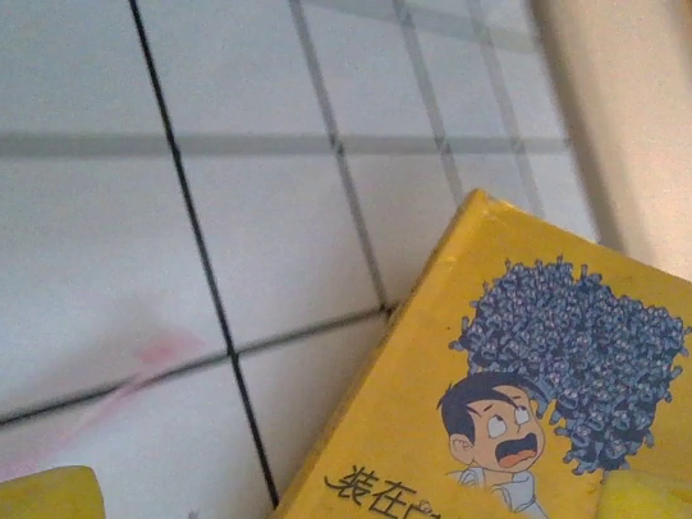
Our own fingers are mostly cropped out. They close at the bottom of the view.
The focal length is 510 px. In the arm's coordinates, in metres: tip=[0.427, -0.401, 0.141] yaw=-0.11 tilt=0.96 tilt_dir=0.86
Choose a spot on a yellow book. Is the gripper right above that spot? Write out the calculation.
Yellow book: at (542, 364)
Going straight down, the gripper lands at: (129, 472)
Error right in the picture ≈ 0.142 m
Error up in the picture ≈ 0.045 m
Picture right, in the arm's axes = (cos(yaw), sin(yaw)) = (cos(-0.11), sin(-0.11)) = (0.994, -0.110)
Picture up, in the arm's axes = (-sin(yaw), cos(yaw)) = (0.110, 0.994)
Move = error right × picture right + error up × picture up = 0.142 × (0.994, -0.110) + 0.045 × (0.110, 0.994) = (0.146, 0.029) m
Goal = tip + move = (0.427, -0.401) + (0.146, 0.029) = (0.573, -0.372) m
Distance to move = √(0.146² + 0.029²) = 0.149 m
Lined up (within 0.02 m)? 0.149 ≥ 0.02, so no
